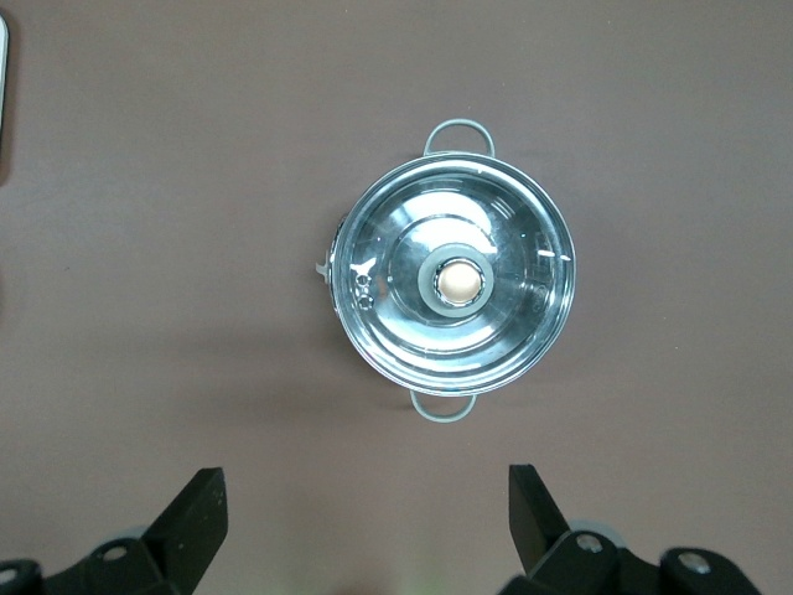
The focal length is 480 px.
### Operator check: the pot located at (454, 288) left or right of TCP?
right

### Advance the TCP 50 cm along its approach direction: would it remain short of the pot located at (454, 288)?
no

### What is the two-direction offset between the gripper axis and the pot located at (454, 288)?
right 6.2 cm; up 3.9 cm

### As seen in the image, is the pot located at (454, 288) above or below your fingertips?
above

